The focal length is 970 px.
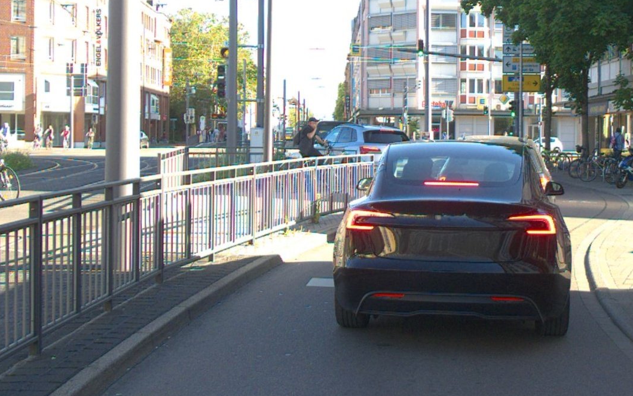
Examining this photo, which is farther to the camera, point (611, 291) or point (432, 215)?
point (611, 291)

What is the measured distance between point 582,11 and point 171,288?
69.5ft

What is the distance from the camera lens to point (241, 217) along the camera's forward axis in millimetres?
11289

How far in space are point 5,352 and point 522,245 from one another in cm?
343

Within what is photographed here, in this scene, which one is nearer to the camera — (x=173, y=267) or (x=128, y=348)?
(x=128, y=348)

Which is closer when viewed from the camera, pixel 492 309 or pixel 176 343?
pixel 492 309

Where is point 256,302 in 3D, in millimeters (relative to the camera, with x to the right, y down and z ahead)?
(-535, 886, 8771)

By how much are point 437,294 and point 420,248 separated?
33 cm

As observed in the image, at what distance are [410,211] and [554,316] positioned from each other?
1289mm

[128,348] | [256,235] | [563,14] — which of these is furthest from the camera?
[563,14]

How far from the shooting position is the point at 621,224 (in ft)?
52.9

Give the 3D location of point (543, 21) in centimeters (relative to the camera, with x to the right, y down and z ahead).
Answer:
(683, -505, 2843)

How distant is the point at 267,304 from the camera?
28.4ft

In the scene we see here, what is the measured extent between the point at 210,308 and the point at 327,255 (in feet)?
12.2

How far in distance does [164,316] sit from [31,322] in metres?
0.94

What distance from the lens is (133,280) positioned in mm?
8213

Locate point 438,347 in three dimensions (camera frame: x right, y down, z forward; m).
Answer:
(0.86, 1.01, 6.87)

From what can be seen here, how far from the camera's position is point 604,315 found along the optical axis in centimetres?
843

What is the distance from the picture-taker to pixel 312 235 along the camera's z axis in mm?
12882

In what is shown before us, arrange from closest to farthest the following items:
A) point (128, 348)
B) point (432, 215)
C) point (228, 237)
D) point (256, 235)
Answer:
point (128, 348), point (432, 215), point (228, 237), point (256, 235)

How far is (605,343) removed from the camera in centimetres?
721

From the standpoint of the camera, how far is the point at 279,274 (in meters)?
10.4

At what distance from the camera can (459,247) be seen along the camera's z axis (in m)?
6.80
